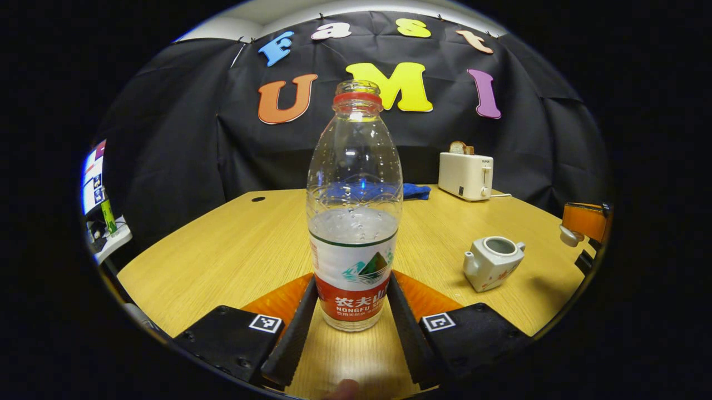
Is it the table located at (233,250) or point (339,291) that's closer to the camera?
Point (339,291).
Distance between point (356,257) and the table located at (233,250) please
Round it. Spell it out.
Twenty-eight centimetres.
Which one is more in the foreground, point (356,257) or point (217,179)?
Point (356,257).
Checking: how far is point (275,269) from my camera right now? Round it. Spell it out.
Twenty-two centimetres.
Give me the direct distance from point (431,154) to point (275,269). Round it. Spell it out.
Seventy-one centimetres.
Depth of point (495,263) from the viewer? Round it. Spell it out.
Fourteen centimetres.
